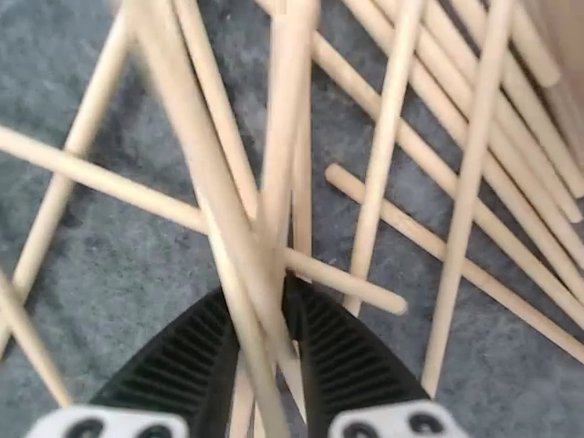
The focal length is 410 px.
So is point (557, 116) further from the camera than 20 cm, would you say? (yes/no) No
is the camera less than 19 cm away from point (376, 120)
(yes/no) Yes
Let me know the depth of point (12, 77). Approximately 11.0 cm.
